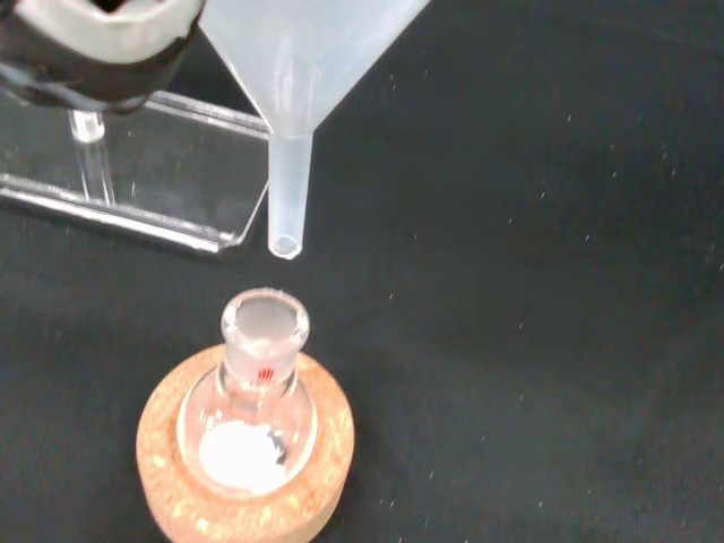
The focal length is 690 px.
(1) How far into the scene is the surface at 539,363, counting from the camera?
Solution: Somewhere near 33.3 cm.
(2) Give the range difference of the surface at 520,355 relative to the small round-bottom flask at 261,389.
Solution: 11.1 cm, approximately.
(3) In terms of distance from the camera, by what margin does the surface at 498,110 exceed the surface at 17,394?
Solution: Depth difference is 17.5 cm.
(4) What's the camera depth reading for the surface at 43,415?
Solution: The camera is 28.0 cm from the surface at 43,415.
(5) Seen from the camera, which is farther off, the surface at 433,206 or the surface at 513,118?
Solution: I think the surface at 513,118.
